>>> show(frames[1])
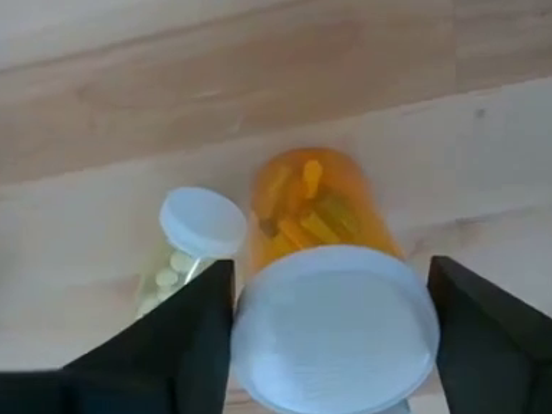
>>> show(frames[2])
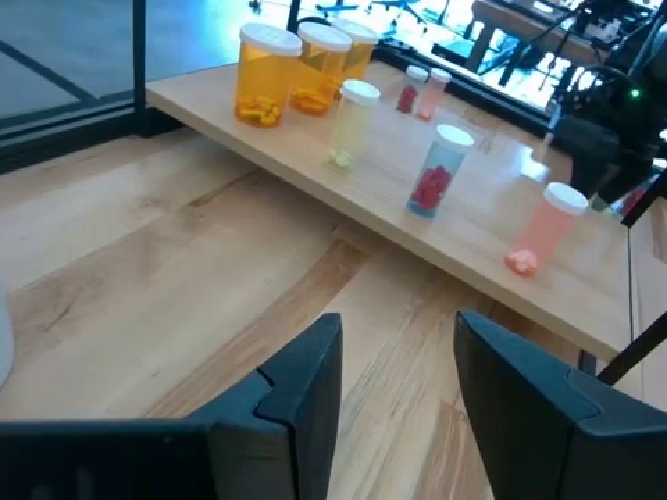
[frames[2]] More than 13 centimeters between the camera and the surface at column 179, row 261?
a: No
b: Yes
b
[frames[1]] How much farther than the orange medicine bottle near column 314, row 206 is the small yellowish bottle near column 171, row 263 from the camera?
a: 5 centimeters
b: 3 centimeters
a
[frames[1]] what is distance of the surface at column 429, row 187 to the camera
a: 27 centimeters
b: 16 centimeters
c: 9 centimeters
b
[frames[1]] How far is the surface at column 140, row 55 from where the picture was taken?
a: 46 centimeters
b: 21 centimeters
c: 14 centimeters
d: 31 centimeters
c
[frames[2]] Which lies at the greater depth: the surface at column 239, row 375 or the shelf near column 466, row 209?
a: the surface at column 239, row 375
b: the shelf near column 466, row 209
b
